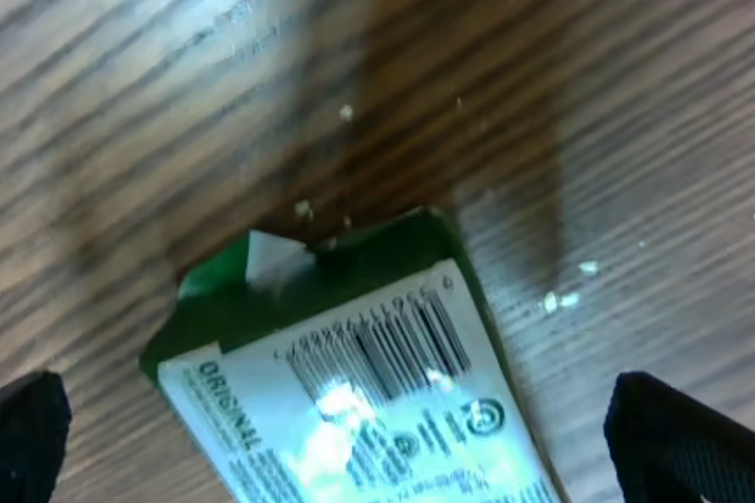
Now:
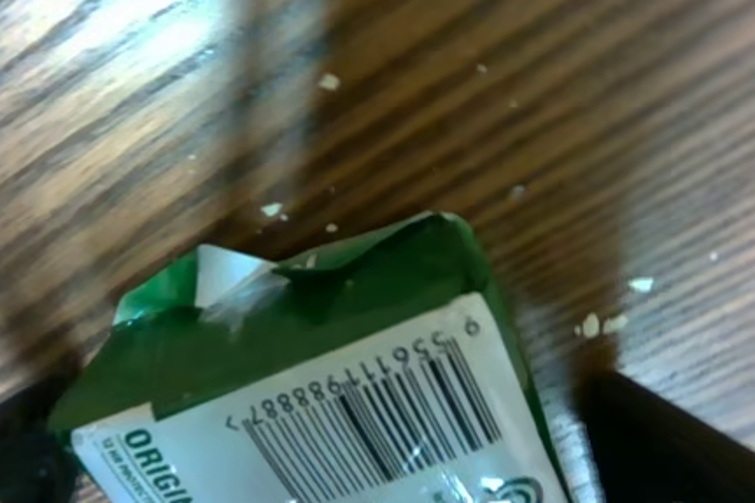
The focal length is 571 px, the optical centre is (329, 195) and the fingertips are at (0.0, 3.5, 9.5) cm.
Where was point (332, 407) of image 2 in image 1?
[349, 342]
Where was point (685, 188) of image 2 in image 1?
[615, 192]
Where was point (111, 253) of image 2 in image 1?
[179, 241]
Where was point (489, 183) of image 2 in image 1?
[467, 187]
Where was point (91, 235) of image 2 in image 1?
[165, 227]
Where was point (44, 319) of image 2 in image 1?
[122, 294]
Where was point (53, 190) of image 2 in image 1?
[137, 192]
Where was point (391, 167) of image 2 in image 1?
[393, 176]
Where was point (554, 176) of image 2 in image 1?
[516, 182]
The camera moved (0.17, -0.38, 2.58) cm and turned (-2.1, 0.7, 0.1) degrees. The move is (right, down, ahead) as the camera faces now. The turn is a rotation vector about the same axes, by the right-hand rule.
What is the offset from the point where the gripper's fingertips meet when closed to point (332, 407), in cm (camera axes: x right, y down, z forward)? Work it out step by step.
Match in image 1: (349, 342)
Lens distortion: small
Without the rotation = (349, 342) rotated by (2.1, -0.7, -0.1) degrees = (342, 320)
Parallax in y = 320 - 407 = -87 px
Pixels from centre = 320 - 195 = 125 px
Depth = (focal length · move down - pixels from centre · move ahead) / parallax = (571 · (-0.38) - 125 · 2.58) / (-87) = (-216.98 - 322.5) / (-87) = -539.48 / (-87) = 6.2 cm
Right of the camera = (x - centre x) · depth / focal length = (332 - 329) · 6.2 / 571 = 0.0 cm
Down from the camera = (y - centre y) · depth / focal length = (407 - 195) · 6.2 / 571 = 2.3 cm
Offset = (right, down, depth) - fingertips = (0.0, 2.3, 6.2) - (0.0, 3.5, 9.5) = (0.0, -1.2, -3.3) cm
Between the fingers? no
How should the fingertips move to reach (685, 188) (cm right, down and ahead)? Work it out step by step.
Match in image 1: (615, 192)
Lens distortion: small
Without the rotation = (615, 192) rotated by (2.1, -0.7, -0.1) degrees = (607, 171)
Parallax in x = 607 - 685 = -78 px
Pixels from centre = 607 - 329 = 278 px
Depth = (focal length · move right - pixels from centre · move ahead) / parallax = (571 · 0.17 - 278 · 2.58) / (-78) = (97.07 - 717.24) / (-78) = -620.17 / (-78) = 8.0 cm
Right of the camera = (x - centre x) · depth / focal length = (685 - 329) · 8.0 / 571 = 5.0 cm
Down from the camera = (y - centre y) · depth / focal length = (188 - 195) · 8.0 / 571 = -0.1 cm
Offset = (right, down, depth) - fingertips = (5.0, -0.1, 8.0) - (0.0, 3.5, 9.5) = (5.0, -3.6, -1.5) cm
Between the fingers? no
